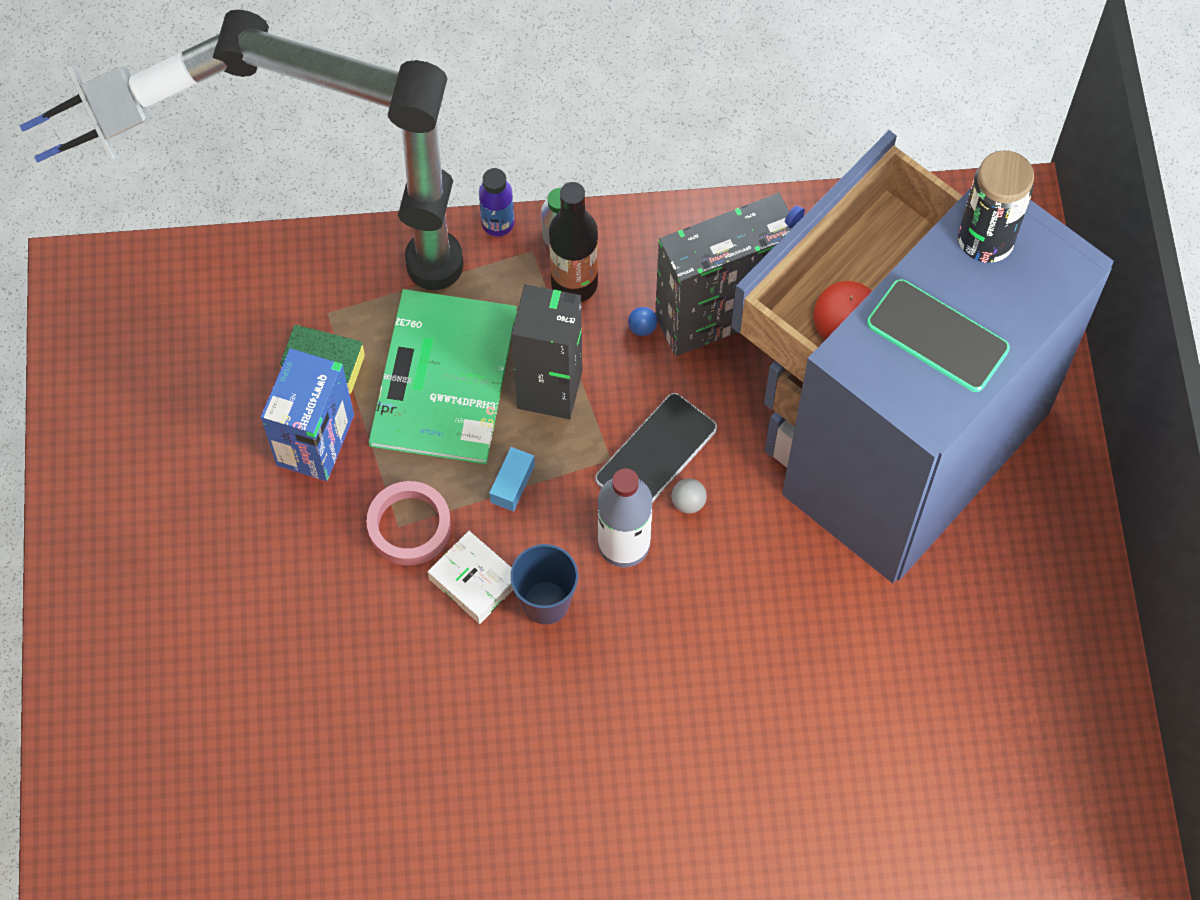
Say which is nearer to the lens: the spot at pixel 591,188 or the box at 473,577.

box at 473,577

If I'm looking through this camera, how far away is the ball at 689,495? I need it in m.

2.84

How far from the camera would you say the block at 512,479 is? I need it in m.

2.86

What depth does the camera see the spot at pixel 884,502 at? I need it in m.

2.67

